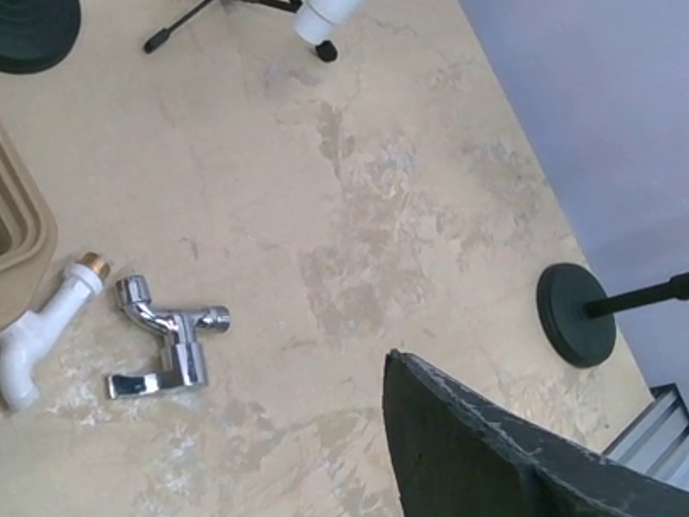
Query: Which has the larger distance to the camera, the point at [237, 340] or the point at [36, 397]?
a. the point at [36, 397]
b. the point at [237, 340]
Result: b
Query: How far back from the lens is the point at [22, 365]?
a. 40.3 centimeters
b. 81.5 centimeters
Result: a
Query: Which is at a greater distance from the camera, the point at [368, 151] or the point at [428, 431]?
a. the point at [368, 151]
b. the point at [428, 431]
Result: a
